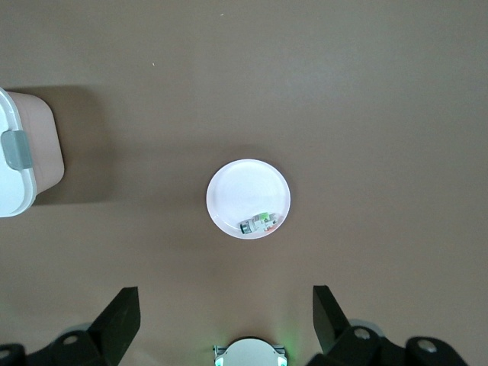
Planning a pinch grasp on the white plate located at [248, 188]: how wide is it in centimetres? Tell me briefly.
That'd be about 18 cm.
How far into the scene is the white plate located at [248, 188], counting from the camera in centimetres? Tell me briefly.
About 65 cm.
